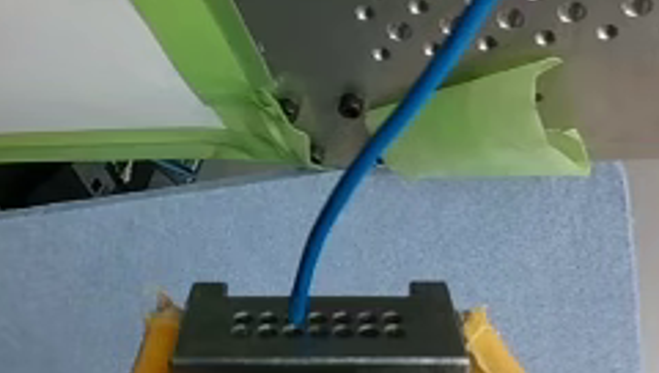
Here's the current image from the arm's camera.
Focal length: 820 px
As for the green tape @ column 484, row 127 and pixel column 594, row 368, the farther away is pixel column 594, row 368.
Looking through the camera, pixel column 457, row 78 is about 32 cm away.
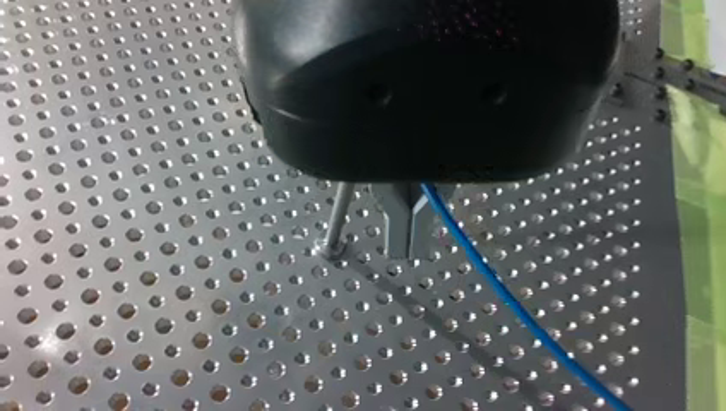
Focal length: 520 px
As for pixel column 641, row 244 and pixel column 233, row 238, the farther away is pixel column 641, row 244.
Looking through the camera, the thin upright post @ column 336, row 225 is about 29 cm away.
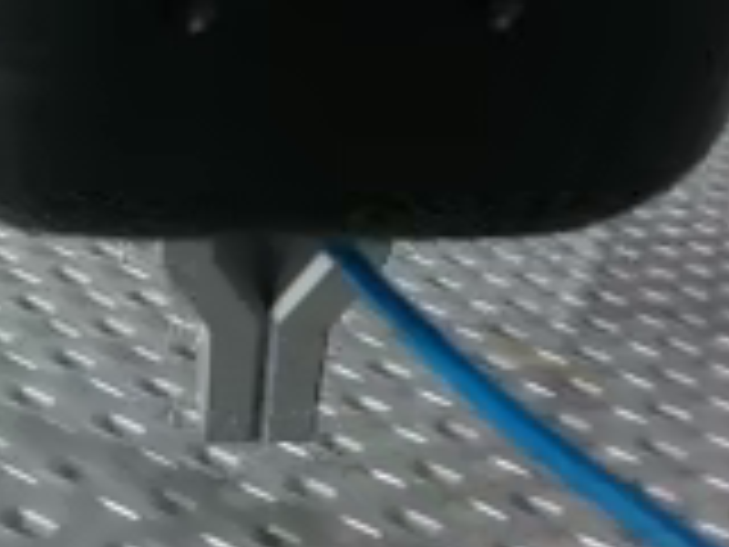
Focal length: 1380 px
As for pixel column 166, row 380 and pixel column 239, row 531, the farther away is pixel column 166, row 380.
Looking through the camera, pixel column 649, row 471 is about 30 cm away.
